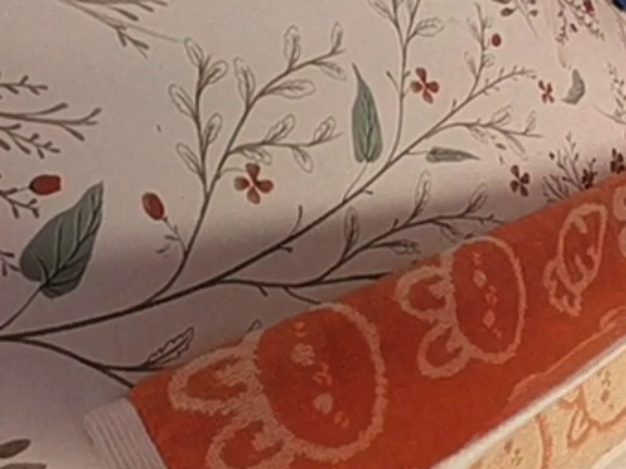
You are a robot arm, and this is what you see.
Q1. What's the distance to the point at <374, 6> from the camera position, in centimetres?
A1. I'd estimate 22.6 cm.

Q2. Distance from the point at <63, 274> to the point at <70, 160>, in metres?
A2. About 0.031 m, straight-line.

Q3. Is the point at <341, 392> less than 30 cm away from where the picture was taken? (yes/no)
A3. yes

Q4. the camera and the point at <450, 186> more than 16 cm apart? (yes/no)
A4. yes

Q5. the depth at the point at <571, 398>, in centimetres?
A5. Estimated at 25.7 cm.

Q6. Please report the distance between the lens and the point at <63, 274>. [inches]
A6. The camera is 6.1 in from the point at <63, 274>.

